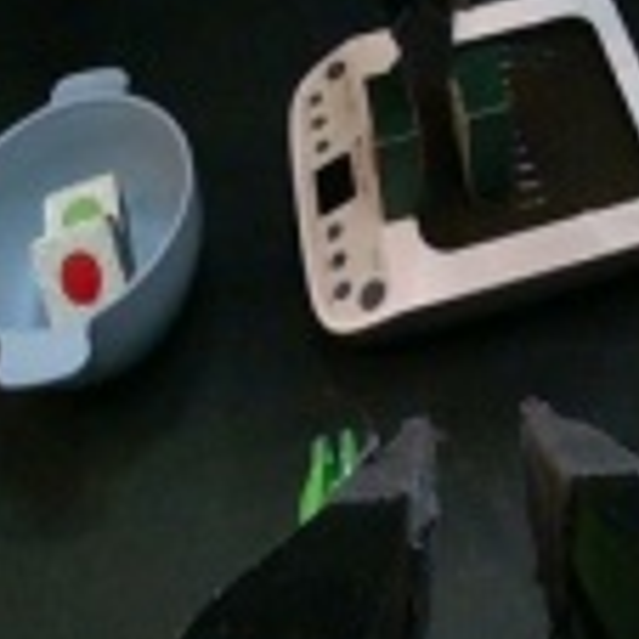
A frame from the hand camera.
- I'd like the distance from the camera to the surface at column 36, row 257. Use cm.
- 44.1 centimetres.
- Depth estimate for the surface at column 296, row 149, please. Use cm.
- 46.1 centimetres.
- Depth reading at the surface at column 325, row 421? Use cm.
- 40.2 centimetres.
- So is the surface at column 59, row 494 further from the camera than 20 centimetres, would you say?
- Yes.
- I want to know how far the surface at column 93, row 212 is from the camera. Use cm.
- 45.5 centimetres.
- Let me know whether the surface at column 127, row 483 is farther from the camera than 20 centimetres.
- Yes.
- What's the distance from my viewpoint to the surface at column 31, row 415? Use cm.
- 44.3 centimetres.
